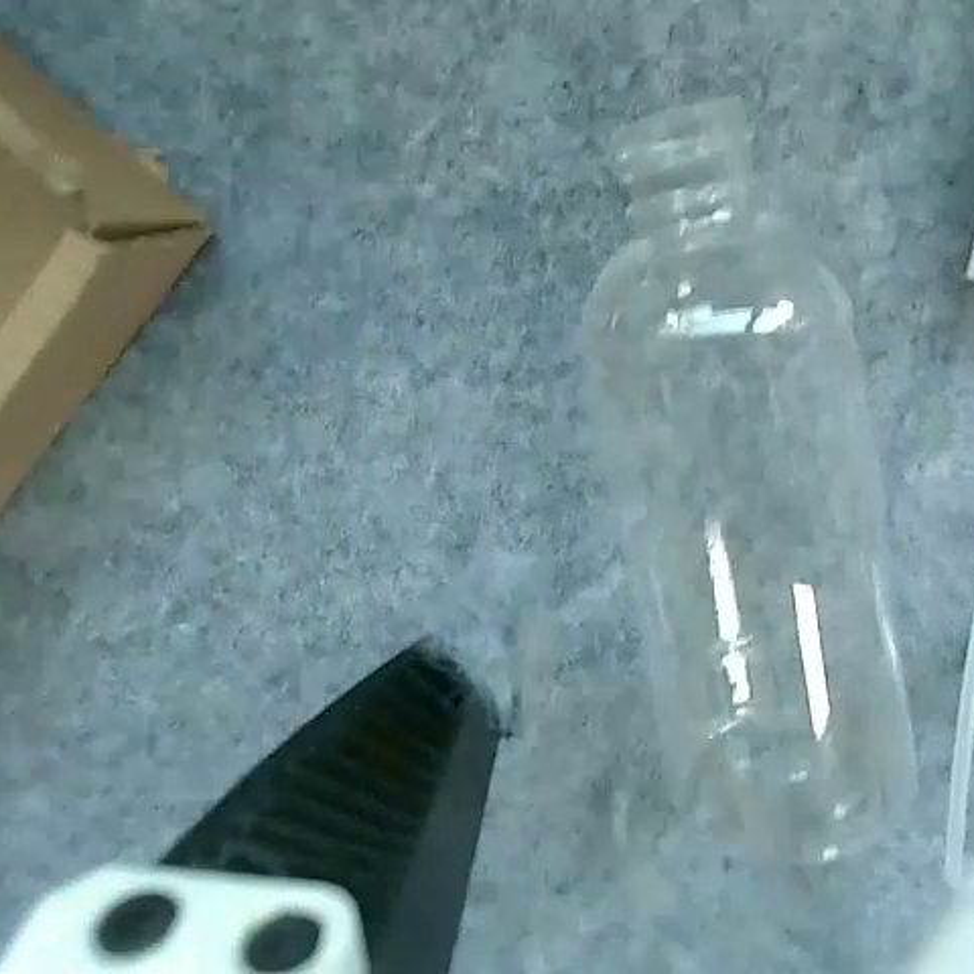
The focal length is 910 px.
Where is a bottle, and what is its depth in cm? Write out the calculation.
Pixel: (733, 437)
Edges: (681, 108), (799, 861)
Span in pixels = √((799 − 681)² + (861 − 108)²) = 762 px
Real span ≈ 14.8 cm
Depth = focal length × real span / span in pixels = 910 × 14.8 / 762 = 17.7 cm
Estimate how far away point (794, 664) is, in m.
0.18
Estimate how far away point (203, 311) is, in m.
0.16
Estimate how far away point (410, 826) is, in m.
0.10
